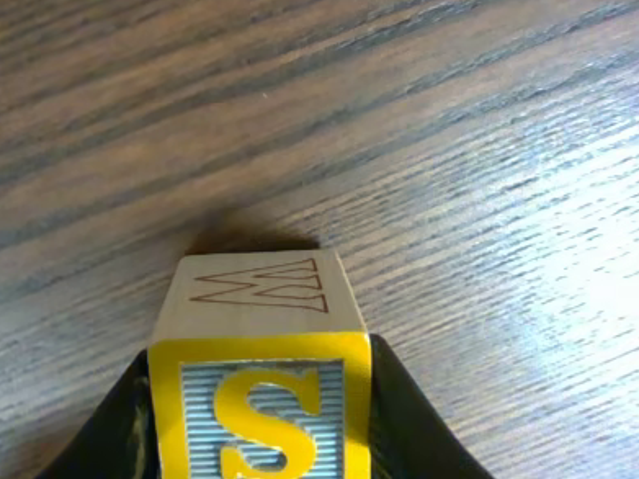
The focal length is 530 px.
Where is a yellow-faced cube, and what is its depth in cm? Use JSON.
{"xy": [259, 350], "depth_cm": 6.8}
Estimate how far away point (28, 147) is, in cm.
9.4
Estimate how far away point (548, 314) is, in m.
0.109
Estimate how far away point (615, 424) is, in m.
0.117
